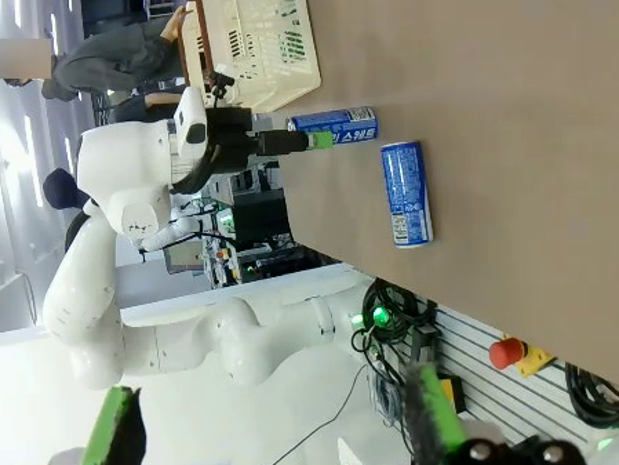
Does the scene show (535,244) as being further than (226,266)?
No

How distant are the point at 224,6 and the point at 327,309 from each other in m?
0.681

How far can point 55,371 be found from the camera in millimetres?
1640

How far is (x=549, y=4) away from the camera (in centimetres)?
37.2

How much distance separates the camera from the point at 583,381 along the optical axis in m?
0.543

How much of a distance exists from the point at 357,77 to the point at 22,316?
3.311m

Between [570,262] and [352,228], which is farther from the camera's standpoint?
[352,228]

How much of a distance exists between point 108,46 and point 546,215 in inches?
77.41

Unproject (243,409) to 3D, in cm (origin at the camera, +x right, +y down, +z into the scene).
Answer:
(-24.4, 66.0, 178.6)

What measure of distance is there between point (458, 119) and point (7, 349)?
176.6 centimetres

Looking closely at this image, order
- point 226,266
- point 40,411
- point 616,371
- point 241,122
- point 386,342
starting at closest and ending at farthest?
point 616,371 < point 241,122 < point 386,342 < point 40,411 < point 226,266

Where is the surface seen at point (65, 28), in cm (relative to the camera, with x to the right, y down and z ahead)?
(-262.7, -226.1, 471.1)

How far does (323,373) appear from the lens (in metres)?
1.849

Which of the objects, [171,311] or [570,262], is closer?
[570,262]

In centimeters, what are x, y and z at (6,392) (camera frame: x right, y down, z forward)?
(-115.7, 60.8, 160.3)

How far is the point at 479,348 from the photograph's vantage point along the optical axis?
2.685 ft

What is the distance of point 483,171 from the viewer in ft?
1.722

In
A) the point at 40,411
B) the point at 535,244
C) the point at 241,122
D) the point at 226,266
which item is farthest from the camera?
the point at 226,266

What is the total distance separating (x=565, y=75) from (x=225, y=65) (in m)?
0.614

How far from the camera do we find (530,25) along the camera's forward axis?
402 millimetres

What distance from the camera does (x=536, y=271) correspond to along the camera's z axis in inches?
18.53

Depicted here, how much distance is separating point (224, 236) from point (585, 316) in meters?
2.344

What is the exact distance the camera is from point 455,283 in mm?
622
